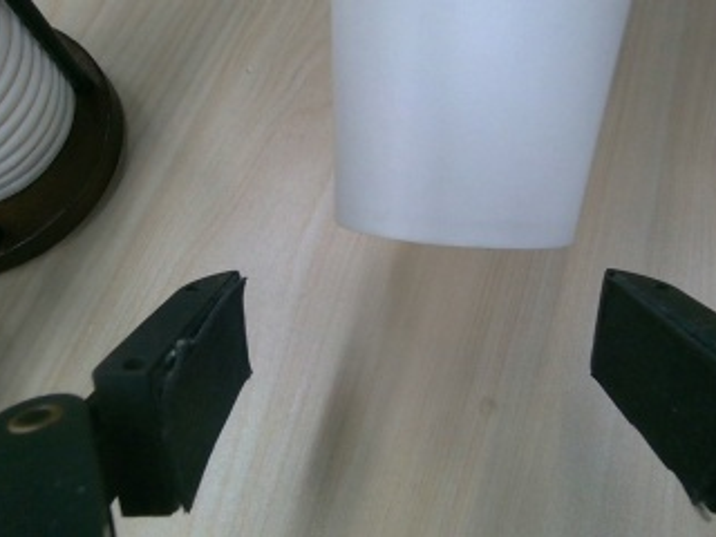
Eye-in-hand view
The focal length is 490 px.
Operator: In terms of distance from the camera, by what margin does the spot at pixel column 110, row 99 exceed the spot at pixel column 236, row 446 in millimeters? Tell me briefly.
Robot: Around 31 mm deeper.
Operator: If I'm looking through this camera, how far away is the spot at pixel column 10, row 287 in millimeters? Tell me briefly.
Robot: 175 mm, roughly.
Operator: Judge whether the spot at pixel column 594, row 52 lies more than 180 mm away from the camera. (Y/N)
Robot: N.
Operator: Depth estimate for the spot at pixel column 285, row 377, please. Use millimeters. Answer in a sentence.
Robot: The camera is 165 mm from the spot at pixel column 285, row 377.
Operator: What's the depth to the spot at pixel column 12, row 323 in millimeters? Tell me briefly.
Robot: Roughly 171 mm.
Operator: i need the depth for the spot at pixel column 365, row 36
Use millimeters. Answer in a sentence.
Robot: It's about 87 mm away.
